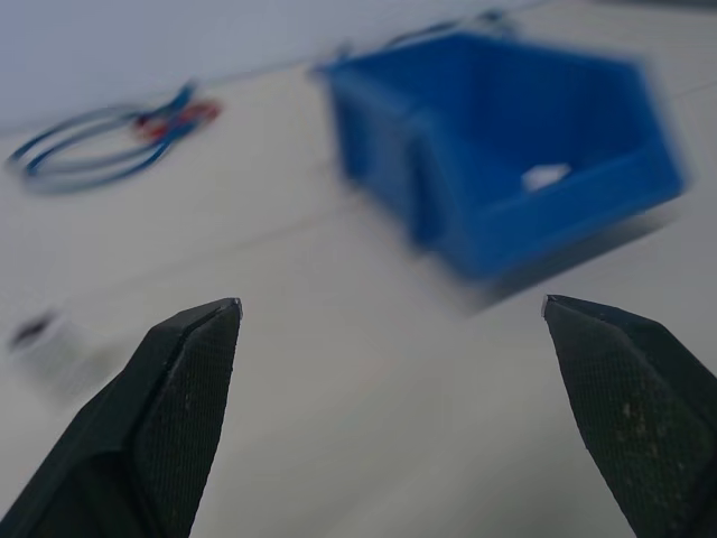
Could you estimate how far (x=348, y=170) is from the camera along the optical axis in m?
0.31

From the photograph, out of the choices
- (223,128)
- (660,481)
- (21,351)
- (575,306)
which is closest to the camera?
(660,481)

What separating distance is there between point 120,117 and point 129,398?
1.698 feet

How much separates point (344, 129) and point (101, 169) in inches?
9.42

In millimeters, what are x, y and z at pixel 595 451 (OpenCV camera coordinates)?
(44, 33, 80)

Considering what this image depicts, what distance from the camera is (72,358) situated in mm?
189

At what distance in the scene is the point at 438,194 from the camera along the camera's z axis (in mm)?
200

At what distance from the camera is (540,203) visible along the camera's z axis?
19.7 centimetres

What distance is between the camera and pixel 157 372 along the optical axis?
0.217ft

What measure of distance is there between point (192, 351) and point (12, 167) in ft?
1.52

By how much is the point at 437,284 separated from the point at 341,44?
511mm

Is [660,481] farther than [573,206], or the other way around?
[573,206]

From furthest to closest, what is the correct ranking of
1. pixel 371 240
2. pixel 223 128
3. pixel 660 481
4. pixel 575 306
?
pixel 223 128 → pixel 371 240 → pixel 575 306 → pixel 660 481

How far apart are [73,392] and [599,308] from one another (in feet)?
0.68

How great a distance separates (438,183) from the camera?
0.19 m

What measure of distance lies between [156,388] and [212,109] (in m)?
0.47

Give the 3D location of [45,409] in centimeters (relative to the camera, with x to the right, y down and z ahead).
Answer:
(-13.4, 5.9, 18.7)

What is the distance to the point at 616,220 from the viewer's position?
213 mm

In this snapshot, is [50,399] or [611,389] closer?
[611,389]

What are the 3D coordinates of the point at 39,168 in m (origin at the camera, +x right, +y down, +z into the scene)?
(-0.296, -0.096, 0.405)

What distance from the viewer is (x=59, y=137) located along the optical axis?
460 millimetres

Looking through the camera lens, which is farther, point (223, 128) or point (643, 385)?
point (223, 128)

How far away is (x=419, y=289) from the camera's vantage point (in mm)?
224
